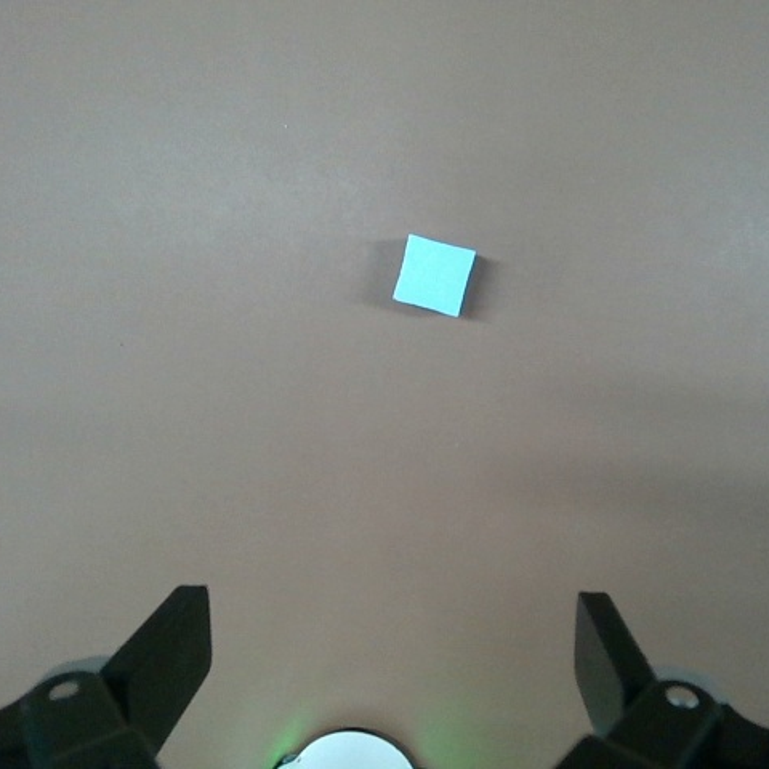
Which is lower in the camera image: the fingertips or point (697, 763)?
point (697, 763)

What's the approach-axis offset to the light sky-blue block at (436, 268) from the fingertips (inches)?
15.3

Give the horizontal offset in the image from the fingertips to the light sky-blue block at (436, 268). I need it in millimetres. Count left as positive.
-13

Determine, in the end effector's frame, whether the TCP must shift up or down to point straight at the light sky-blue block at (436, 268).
up

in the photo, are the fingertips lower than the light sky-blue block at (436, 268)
yes

